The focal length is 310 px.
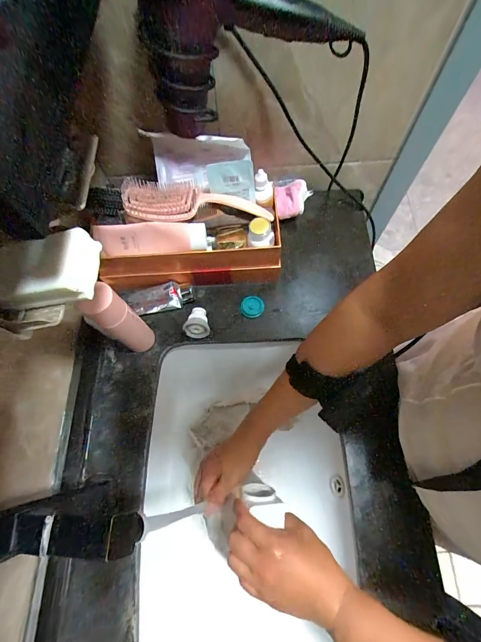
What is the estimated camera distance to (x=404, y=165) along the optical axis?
0.604 meters

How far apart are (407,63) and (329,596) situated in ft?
2.406

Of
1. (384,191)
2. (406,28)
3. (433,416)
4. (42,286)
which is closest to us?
(42,286)

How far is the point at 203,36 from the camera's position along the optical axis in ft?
1.111

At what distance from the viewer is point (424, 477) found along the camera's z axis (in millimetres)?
339

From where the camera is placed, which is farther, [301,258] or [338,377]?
[301,258]

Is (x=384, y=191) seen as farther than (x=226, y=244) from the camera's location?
Yes

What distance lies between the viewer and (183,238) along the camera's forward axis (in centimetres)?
48.7

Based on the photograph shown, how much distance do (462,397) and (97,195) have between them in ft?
1.867

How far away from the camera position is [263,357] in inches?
22.72

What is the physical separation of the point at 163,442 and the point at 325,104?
670mm

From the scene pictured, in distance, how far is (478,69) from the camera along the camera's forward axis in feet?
1.496

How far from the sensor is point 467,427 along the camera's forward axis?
0.302m

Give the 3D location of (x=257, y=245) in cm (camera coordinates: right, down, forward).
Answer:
(2.7, -12.1, 49.3)

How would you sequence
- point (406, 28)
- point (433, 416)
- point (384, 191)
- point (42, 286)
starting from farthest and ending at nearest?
point (384, 191)
point (406, 28)
point (433, 416)
point (42, 286)

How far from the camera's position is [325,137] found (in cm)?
58.7

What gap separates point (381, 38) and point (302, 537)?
67.0 cm

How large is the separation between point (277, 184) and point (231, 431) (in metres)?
0.493

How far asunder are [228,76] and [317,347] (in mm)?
387

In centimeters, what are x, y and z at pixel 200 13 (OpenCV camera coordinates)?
(-3.7, -28.6, 28.6)

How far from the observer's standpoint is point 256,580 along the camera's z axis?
32.6cm

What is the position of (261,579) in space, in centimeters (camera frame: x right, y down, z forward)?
(2.2, 27.2, 32.4)

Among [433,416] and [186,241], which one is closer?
[433,416]
